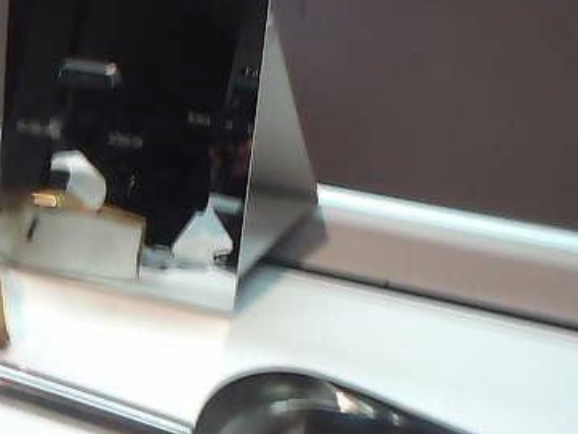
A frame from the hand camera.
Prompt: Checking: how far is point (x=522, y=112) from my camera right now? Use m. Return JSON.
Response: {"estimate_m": 0.597}

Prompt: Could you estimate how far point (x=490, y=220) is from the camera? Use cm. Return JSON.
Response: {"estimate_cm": 65.2}

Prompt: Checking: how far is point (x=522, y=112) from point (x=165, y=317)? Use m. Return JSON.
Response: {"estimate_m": 0.331}

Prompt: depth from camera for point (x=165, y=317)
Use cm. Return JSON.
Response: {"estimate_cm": 51.6}

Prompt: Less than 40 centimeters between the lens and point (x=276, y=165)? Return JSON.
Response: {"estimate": false}

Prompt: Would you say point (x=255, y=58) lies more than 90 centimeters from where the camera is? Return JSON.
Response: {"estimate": false}

